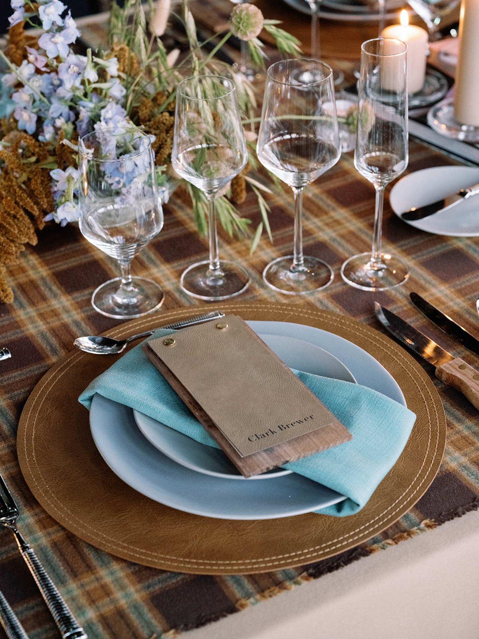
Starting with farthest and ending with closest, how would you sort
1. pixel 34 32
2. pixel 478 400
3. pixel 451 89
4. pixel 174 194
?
pixel 34 32
pixel 451 89
pixel 174 194
pixel 478 400

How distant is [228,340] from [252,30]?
0.61 metres

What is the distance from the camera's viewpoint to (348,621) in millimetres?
649

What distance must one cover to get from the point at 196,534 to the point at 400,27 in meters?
1.26

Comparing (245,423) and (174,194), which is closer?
(245,423)

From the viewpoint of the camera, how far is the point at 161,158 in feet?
3.73

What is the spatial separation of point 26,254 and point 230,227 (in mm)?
344

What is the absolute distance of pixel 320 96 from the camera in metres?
0.93

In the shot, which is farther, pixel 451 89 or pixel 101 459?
pixel 451 89

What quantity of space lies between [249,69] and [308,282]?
0.89m

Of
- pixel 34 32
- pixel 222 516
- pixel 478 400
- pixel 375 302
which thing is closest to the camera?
pixel 222 516

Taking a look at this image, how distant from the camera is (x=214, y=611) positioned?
0.62m

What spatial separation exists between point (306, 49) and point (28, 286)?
1.00 m

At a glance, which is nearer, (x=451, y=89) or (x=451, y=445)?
(x=451, y=445)

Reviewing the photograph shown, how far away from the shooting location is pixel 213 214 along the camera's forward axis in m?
1.05

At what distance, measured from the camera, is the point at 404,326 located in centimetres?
94

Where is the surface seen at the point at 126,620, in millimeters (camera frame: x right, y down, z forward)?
(-100, 266, 620)

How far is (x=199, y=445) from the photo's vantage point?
73 cm

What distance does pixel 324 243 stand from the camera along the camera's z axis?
3.83 feet

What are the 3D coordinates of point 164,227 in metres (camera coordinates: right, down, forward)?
(-0.13, -0.16, 1.23)

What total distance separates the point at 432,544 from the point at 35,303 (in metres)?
0.67

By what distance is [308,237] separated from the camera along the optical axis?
3.88 ft

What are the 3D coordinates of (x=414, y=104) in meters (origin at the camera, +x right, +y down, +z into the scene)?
(0.37, -0.46, 1.51)
